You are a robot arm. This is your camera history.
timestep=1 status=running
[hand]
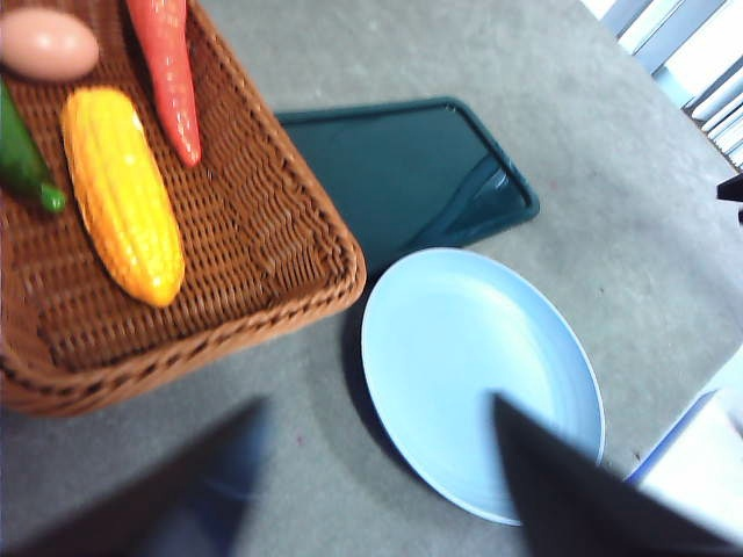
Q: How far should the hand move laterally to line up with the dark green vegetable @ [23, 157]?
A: 19.5 cm left
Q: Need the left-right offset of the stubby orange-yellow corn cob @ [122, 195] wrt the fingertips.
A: 13.7 cm left
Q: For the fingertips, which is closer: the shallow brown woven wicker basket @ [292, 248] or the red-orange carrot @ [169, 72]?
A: the shallow brown woven wicker basket
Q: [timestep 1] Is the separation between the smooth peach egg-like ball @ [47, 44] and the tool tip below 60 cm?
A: yes
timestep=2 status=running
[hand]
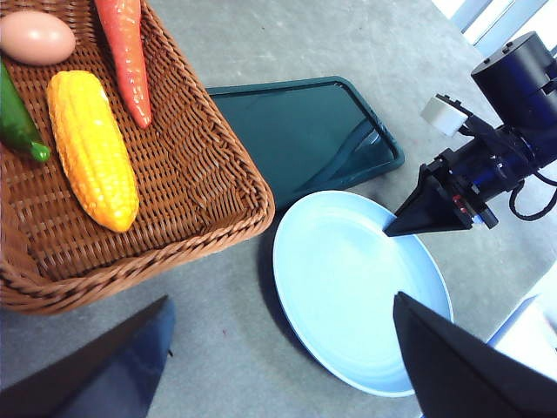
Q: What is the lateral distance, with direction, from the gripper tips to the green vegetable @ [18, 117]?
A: 19.6 cm left
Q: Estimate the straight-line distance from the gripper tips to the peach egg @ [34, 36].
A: 33.7 cm
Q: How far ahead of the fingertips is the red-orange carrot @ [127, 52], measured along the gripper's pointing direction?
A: 27.4 cm
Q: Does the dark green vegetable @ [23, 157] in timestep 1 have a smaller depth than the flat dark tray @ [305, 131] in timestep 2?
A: yes
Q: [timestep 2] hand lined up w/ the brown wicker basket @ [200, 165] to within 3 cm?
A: no
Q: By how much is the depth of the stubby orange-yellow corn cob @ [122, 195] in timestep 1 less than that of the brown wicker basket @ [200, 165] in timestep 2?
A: 6.9 cm
